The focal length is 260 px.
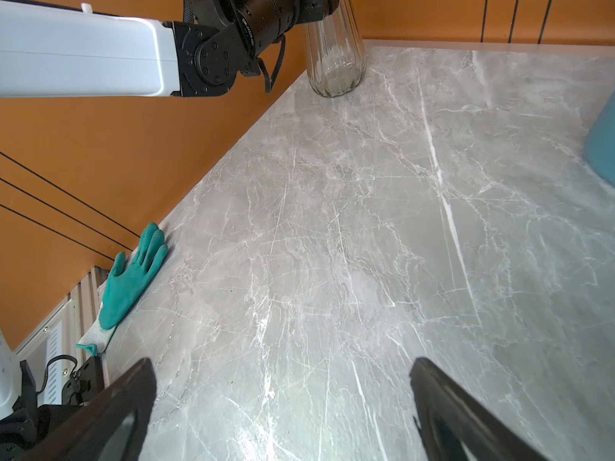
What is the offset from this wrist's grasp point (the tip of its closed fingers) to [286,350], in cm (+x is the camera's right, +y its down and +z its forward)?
(-1.4, 7.7, 19.4)

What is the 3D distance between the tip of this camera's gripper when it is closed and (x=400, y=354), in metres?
0.190

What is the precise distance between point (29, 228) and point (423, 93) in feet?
2.328

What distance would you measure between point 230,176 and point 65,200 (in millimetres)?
313

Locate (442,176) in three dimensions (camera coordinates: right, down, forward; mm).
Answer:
(157, -60, 321)

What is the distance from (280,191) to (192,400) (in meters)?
0.288

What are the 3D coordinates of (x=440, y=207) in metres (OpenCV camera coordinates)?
(0.146, -0.025, 0.304)

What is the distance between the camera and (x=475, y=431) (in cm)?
7.0

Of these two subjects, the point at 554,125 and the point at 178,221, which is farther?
the point at 178,221

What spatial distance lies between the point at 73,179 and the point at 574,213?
70.1cm

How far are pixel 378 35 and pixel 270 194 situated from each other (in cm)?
40.5

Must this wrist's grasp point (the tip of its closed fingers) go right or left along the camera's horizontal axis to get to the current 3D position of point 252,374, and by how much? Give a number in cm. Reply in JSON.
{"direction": "left", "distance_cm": 5.2}

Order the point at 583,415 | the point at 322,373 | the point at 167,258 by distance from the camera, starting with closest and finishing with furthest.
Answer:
the point at 583,415 < the point at 322,373 < the point at 167,258

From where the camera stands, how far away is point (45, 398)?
15.52 inches

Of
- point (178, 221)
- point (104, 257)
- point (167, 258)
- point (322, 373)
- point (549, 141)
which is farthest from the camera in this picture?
point (104, 257)

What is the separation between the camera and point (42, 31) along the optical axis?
160 mm

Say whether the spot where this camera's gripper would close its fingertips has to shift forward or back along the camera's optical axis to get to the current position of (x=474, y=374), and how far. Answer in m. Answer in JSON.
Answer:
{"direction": "forward", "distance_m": 0.130}

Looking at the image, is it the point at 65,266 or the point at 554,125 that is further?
the point at 65,266

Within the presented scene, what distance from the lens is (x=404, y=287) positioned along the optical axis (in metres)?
0.276

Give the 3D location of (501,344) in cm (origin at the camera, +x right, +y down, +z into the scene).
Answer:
(15.5, 8.6, 22.9)

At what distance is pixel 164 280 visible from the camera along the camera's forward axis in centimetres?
42.0

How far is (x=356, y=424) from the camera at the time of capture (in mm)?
236

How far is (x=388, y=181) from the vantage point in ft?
1.135

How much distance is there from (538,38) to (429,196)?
28.6 centimetres

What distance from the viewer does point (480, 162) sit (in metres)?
0.312

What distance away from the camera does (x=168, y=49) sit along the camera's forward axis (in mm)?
213

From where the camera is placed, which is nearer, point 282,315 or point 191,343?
point 282,315
